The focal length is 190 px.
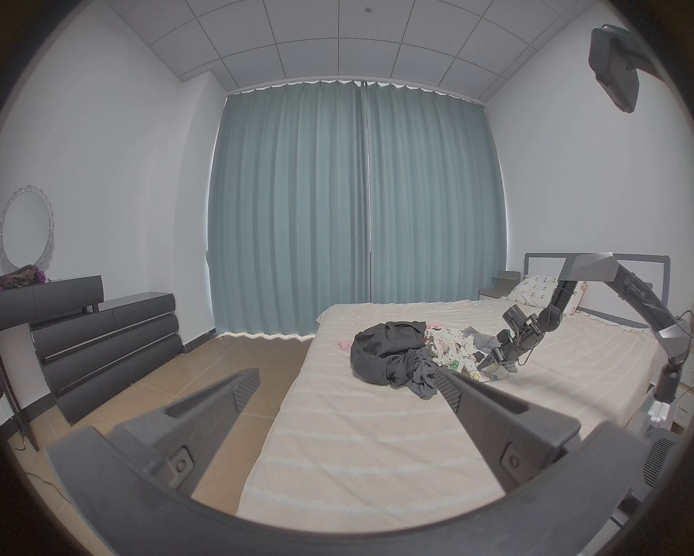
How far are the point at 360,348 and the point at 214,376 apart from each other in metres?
1.17

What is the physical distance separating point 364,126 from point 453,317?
76.39 inches

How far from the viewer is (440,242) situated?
5.776 feet

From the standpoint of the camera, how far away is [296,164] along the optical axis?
163.7 centimetres

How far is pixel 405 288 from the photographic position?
1.79 meters

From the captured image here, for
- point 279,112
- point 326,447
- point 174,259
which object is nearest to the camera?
point 326,447

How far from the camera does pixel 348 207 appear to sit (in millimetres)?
1694

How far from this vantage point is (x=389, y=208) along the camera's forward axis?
170.4 cm

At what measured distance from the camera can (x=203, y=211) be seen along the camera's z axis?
1.56 meters

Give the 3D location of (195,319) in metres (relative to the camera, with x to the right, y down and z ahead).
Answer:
(-1.452, 0.401, 1.492)

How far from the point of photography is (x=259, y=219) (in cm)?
169.3

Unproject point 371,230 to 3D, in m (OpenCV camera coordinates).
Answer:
(0.238, -0.445, 1.712)

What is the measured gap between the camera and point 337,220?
5.611ft

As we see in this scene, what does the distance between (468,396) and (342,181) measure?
1.87 metres

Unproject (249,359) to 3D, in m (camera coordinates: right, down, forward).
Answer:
(-0.799, 0.678, 1.378)

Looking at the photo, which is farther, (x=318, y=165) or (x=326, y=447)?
(x=318, y=165)

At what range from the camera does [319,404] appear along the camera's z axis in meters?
0.42

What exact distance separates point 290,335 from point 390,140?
7.414 feet

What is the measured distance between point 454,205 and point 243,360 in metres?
2.48

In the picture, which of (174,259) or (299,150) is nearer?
(174,259)

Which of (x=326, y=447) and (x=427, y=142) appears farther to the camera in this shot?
(x=427, y=142)

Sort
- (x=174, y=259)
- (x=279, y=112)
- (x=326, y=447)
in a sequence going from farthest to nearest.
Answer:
(x=279, y=112) → (x=174, y=259) → (x=326, y=447)

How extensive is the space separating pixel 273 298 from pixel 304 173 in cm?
126.2
